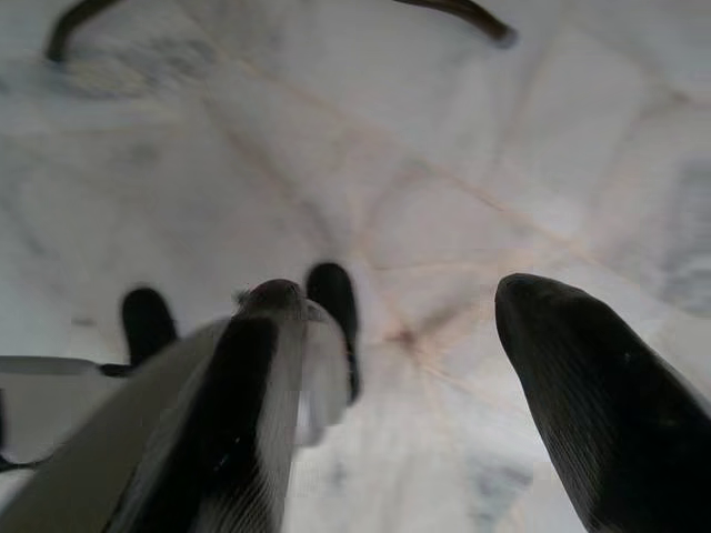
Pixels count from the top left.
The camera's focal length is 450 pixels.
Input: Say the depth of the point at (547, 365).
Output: The point at (547, 365) sits about 77 millimeters away.
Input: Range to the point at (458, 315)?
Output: 620 millimeters from the camera.
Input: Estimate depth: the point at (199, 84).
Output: It's about 633 millimeters away.
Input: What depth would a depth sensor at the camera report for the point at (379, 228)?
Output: The camera is 622 millimeters from the point at (379, 228).
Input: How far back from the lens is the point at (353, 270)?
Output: Looks like 625 millimeters.
